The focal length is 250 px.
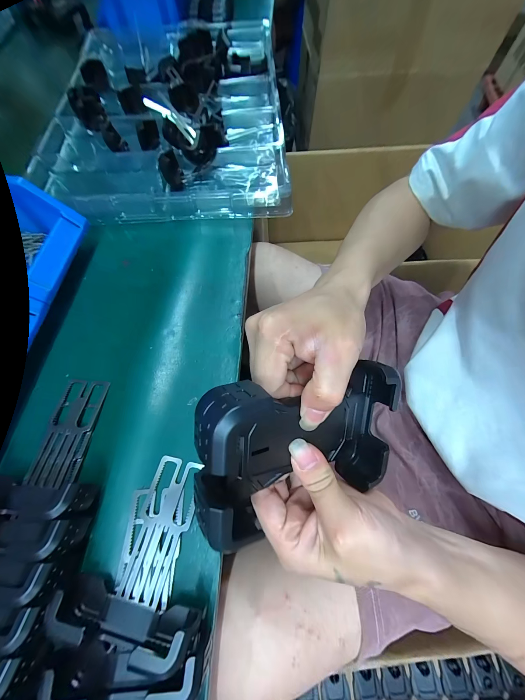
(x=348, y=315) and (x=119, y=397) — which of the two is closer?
(x=348, y=315)

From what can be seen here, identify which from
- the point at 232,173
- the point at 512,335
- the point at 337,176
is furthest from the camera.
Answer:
the point at 337,176

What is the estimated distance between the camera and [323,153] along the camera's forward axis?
0.671 metres

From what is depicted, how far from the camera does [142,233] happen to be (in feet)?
1.119

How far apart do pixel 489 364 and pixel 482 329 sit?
3.7 cm

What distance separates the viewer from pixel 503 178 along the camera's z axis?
0.205m

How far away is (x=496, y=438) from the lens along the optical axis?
24.4cm

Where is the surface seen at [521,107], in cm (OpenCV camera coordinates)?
(19.0, -17.8, 18.4)

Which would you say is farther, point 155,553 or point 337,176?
point 337,176

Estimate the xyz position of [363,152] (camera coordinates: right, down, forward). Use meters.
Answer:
(0.274, -0.532, 0.674)

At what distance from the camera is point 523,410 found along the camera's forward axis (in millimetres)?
228

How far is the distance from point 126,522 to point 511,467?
341 mm

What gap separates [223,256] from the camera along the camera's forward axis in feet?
1.057

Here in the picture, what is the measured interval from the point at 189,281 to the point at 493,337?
33.2 cm

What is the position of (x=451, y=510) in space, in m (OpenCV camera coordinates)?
(0.219, 0.186, 0.289)

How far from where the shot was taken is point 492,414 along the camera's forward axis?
252 mm

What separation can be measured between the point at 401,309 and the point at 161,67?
0.579m

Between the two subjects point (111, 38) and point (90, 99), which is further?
point (111, 38)

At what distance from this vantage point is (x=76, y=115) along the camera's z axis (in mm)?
418

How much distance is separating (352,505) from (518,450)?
19.3cm

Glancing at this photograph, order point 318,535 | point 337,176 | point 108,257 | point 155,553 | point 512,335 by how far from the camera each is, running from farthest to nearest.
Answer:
point 337,176
point 108,257
point 512,335
point 155,553
point 318,535

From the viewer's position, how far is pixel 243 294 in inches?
11.69

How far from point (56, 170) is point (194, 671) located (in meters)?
0.592
